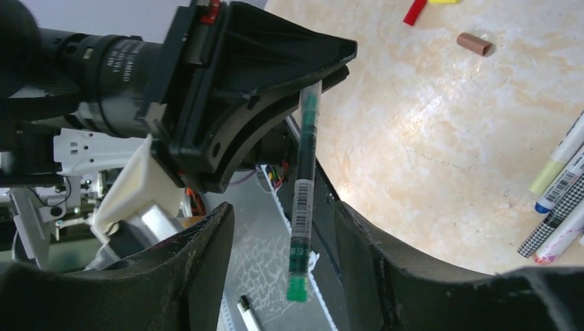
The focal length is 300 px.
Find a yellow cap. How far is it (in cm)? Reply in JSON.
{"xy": [550, 172], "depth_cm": 24.1}
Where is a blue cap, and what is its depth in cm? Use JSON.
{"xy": [540, 208], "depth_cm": 24.8}
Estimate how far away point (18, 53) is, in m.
0.13
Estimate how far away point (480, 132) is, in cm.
29.1
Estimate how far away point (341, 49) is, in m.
0.18
